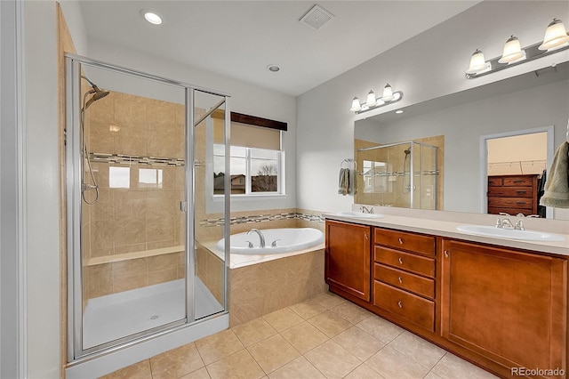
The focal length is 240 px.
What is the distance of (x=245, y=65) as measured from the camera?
2.85 meters

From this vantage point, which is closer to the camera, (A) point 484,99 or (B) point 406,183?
(A) point 484,99

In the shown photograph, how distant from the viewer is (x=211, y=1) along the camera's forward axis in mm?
1889

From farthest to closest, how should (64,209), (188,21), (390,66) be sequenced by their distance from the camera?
1. (390,66)
2. (188,21)
3. (64,209)

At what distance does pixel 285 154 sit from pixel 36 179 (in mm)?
3049

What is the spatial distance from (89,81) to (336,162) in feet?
8.62

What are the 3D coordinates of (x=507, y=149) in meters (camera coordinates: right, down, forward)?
(1.74, -0.31, 1.85)

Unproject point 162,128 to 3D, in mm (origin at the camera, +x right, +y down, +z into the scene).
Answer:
(-1369, -682, 2643)

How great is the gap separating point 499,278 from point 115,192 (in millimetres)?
3212

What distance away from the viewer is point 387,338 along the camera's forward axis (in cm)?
185

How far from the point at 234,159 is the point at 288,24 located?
70.2 inches

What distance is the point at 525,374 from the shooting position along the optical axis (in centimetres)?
134

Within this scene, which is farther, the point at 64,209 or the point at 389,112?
the point at 389,112

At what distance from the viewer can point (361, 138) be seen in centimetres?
289

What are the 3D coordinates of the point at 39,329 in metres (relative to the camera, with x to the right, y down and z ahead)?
(-0.96, 0.55, 0.93)

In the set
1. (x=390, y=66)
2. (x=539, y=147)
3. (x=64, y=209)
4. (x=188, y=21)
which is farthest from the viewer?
(x=390, y=66)

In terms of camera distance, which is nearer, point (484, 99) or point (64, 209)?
point (64, 209)

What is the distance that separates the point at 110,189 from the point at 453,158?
3.28 m

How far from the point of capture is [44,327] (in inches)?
38.8

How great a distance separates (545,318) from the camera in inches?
50.0

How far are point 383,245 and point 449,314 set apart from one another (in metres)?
0.63

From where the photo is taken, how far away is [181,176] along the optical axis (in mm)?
2381

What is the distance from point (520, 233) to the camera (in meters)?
1.61
